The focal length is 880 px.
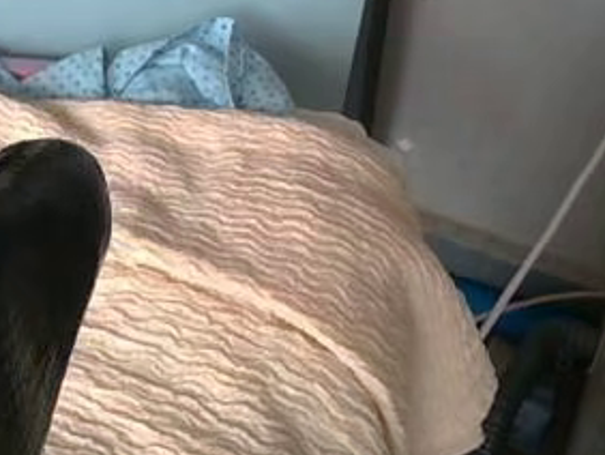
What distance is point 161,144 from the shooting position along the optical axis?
1.162 feet

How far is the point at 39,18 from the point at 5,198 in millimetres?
375

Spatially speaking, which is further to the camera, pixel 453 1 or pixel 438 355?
pixel 453 1

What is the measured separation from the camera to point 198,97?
385mm

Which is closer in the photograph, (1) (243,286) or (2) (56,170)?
(2) (56,170)

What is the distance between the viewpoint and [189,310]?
293 mm

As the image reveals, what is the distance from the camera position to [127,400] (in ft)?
0.88

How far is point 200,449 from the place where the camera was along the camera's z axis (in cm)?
25.8

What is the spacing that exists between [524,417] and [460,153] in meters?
0.29

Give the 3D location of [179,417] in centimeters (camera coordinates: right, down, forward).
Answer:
(-3.7, 5.6, 26.5)

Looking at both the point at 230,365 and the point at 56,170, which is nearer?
the point at 56,170

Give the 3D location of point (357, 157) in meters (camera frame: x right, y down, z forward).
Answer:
(0.022, -0.029, 0.350)

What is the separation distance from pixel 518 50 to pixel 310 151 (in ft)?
1.94

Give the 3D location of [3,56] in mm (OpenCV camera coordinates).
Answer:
(-150, -85, 427)

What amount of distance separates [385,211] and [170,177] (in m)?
0.09

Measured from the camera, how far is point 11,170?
0.293 feet

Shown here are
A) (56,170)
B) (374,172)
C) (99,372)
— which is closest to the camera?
(56,170)

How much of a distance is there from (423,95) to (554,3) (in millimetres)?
174

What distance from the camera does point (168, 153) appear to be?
350mm

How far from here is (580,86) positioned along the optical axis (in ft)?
2.87

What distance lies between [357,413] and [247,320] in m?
0.05

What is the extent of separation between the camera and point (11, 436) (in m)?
0.08

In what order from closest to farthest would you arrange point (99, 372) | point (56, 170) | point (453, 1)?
point (56, 170) → point (99, 372) → point (453, 1)
